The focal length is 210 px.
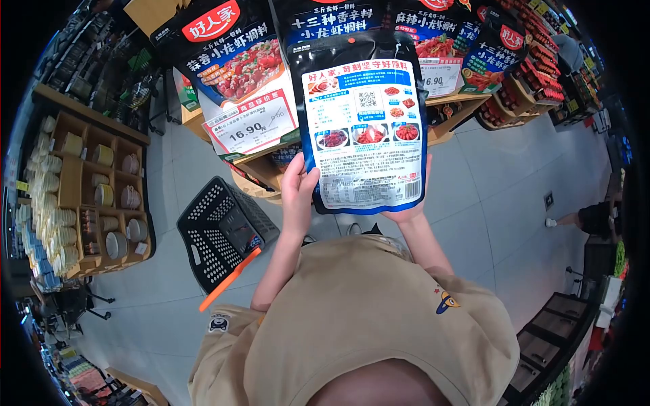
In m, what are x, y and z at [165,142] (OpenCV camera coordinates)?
(-1.630, -0.712, 1.616)

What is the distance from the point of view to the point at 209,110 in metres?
0.33

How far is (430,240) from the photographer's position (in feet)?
1.10

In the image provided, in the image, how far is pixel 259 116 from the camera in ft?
1.02

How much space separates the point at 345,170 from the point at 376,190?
0.152ft

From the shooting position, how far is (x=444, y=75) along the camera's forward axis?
1.037 feet

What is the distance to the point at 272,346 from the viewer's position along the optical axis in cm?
18.8

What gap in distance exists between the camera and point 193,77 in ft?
0.88

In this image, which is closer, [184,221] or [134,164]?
[184,221]

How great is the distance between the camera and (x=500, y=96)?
1065 millimetres

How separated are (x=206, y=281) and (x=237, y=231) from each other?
61.1cm

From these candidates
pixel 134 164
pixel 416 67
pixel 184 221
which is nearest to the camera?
pixel 416 67

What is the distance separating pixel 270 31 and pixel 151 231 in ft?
6.80

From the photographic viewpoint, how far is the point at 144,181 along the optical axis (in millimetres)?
1595

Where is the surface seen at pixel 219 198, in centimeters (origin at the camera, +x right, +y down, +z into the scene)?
(-61.3, -7.4, 114.1)

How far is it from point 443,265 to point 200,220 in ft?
4.14

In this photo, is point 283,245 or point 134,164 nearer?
point 283,245

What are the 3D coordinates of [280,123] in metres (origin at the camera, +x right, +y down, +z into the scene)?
(-0.073, -0.157, 0.344)

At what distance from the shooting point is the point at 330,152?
259 millimetres

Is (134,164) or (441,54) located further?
(134,164)

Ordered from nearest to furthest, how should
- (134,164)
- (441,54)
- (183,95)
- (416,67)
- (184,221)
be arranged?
(416,67), (441,54), (183,95), (184,221), (134,164)

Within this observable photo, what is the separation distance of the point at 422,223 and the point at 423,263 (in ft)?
0.28

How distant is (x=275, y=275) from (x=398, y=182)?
231mm
